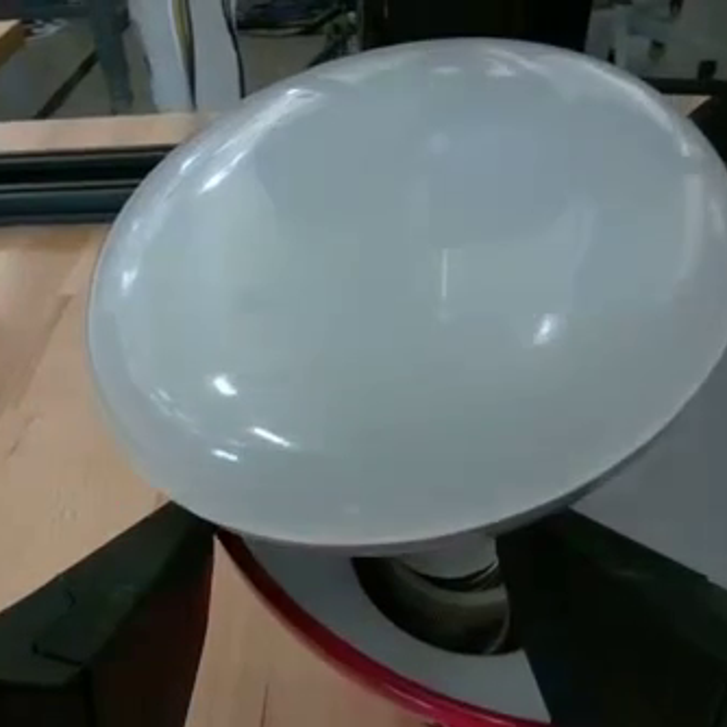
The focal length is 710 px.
offset to the white lightbulb, gripper frame = Right by 0.005 m, up by 0.038 m and back by 0.009 m.
